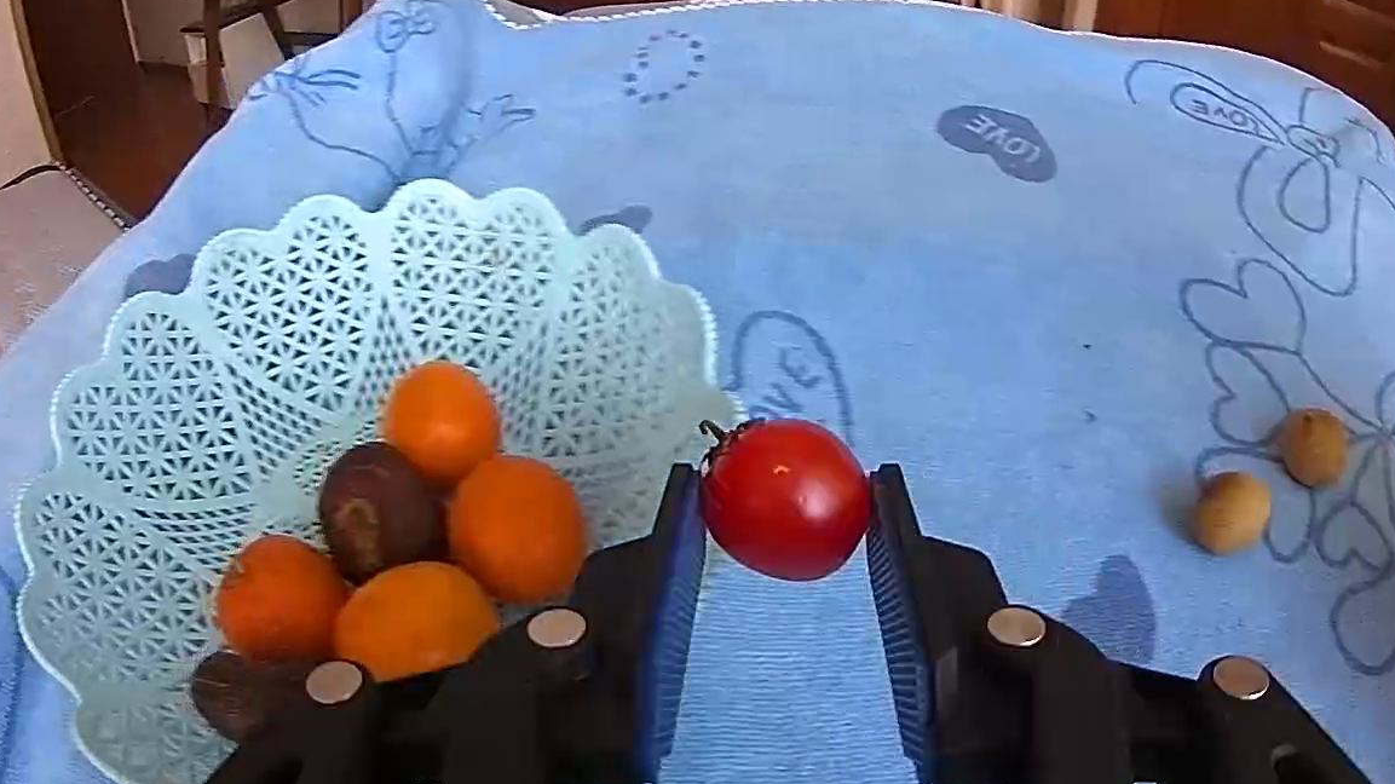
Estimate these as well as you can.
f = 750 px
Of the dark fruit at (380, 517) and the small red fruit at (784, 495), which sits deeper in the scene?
dark fruit

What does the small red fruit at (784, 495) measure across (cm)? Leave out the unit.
2.6

